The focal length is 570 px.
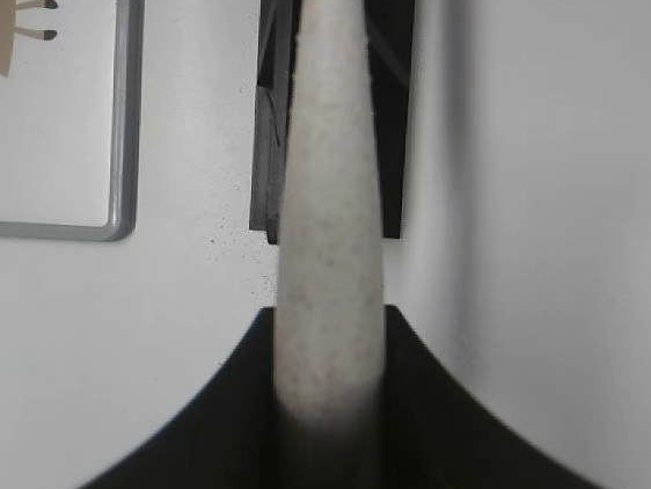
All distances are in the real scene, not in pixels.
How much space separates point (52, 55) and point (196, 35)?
0.243 feet

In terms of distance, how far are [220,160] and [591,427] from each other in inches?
9.22

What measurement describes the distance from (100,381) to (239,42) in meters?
0.194

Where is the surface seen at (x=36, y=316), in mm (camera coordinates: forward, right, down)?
(309, -154, 39)

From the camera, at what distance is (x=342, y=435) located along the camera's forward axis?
8.9 cm

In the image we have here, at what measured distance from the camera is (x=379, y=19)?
282 mm

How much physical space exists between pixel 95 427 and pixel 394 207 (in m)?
0.197

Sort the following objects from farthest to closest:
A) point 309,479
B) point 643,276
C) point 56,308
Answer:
point 56,308, point 643,276, point 309,479

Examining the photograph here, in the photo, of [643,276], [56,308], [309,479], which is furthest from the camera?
[56,308]

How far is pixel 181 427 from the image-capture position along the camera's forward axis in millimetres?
76

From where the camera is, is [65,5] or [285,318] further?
[65,5]

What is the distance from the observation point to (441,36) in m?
0.284

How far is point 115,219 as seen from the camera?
0.297 metres

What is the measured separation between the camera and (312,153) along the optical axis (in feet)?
0.298

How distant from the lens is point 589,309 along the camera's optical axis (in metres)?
0.287

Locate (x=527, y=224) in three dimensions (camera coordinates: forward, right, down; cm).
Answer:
(28.6, 10.2, -1.0)

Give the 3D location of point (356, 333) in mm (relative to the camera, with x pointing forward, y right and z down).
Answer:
(89, 5, 14)

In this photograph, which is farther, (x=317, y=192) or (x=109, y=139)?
(x=109, y=139)

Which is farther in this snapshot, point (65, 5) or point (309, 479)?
point (65, 5)

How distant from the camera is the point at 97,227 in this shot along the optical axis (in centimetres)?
29.8

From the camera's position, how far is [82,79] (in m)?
0.295

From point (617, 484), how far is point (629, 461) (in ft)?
0.044

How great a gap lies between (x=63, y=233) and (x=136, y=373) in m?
0.083
